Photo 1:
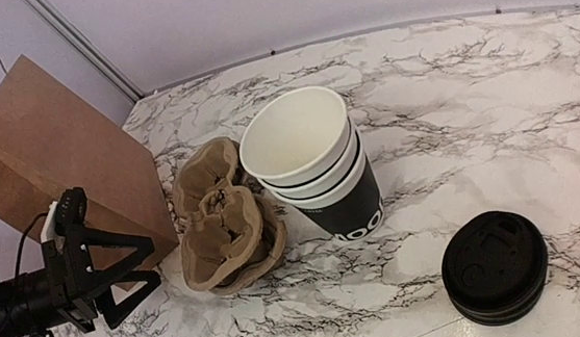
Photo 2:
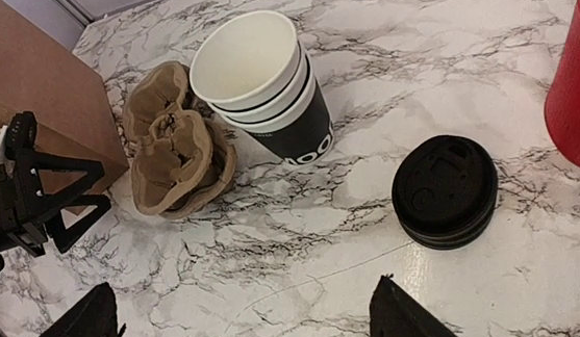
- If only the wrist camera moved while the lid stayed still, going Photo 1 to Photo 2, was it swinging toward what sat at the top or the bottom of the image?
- The bottom.
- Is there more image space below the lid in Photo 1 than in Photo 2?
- No.
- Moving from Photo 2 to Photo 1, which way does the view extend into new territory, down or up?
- Up.
